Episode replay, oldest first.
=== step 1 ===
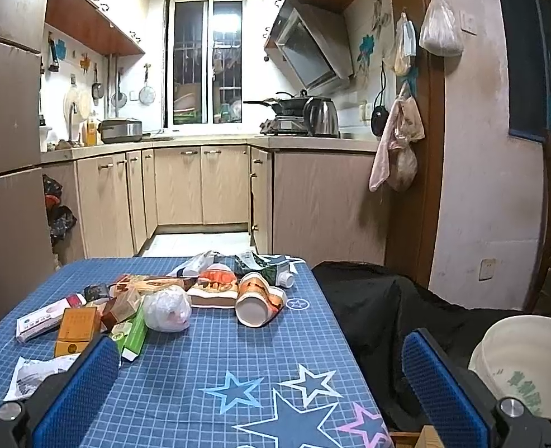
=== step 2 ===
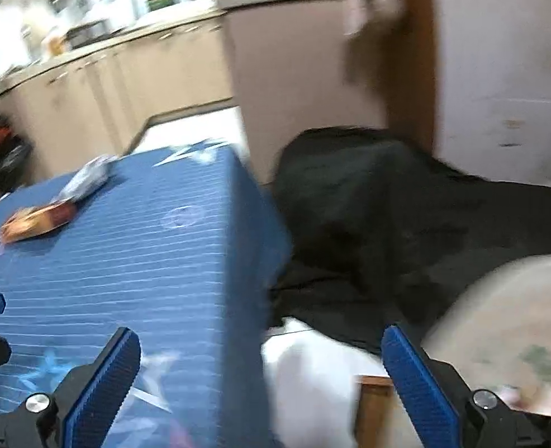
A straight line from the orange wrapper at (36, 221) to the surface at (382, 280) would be 0.75 meters long.
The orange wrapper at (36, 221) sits 0.39 meters from the camera.
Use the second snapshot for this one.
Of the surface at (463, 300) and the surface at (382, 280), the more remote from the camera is the surface at (382, 280).
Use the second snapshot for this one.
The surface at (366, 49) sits 1.02 meters from the camera.
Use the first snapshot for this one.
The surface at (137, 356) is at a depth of 0.39 meters.
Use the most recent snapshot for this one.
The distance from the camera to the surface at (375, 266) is 0.82 meters.
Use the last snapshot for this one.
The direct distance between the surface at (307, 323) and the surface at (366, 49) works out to 0.89 meters.
